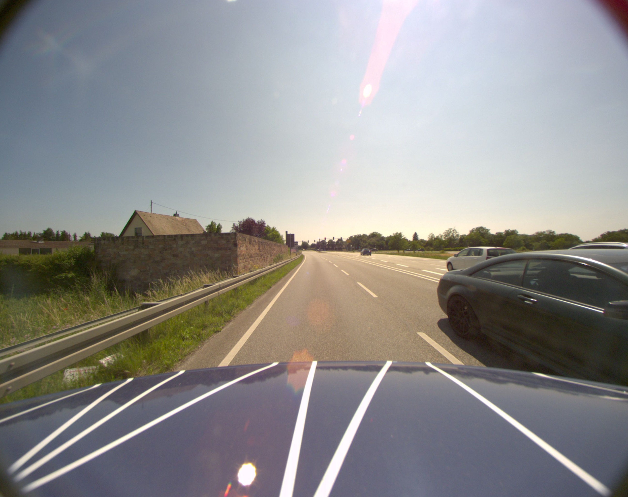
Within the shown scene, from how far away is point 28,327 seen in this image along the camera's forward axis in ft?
22.4

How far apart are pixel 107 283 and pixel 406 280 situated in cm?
1485

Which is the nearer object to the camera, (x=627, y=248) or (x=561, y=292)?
(x=561, y=292)

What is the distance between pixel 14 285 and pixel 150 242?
32.9ft

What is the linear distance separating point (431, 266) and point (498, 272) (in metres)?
17.2

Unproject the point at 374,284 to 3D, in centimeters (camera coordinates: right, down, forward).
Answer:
(267, 148, 992)

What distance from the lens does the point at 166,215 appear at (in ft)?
116

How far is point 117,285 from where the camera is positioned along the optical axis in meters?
11.4

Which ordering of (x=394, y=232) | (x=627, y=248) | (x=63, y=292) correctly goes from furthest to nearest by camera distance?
(x=394, y=232), (x=63, y=292), (x=627, y=248)

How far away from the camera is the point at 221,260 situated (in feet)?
32.1

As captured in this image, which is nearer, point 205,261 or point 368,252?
point 205,261

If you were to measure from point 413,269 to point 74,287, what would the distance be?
19327mm

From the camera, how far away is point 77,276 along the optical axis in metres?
11.0

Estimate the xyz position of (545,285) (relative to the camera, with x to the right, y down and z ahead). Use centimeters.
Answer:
(332, 51, 318)

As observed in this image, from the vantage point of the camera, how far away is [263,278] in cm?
1102

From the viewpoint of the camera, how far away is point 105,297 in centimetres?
831

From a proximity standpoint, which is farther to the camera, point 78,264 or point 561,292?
point 78,264

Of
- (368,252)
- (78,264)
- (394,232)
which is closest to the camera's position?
(78,264)

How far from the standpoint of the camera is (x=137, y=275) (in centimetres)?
1126

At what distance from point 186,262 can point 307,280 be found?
5924 mm

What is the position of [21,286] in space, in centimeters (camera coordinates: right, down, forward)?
(-1691, 203, 1271)

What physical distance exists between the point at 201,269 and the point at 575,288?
36.5ft

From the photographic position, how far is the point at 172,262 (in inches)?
417
